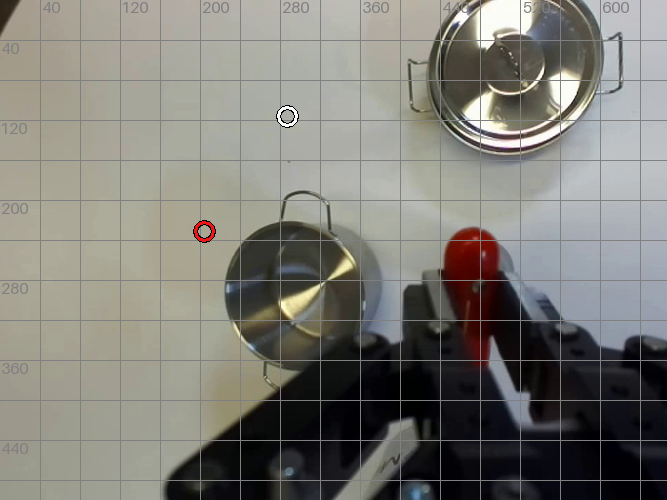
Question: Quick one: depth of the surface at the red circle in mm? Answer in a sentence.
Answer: Seen from the camera, the surface at the red circle lies at a depth of 434 millimeters.

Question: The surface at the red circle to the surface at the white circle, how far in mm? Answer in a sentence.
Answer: The surface at the white circle lies at a distance from the surface at the red circle of about 118 millimeters.

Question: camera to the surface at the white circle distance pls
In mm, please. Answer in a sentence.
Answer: The z-distance from the camera to the surface at the white circle is 403 millimeters.

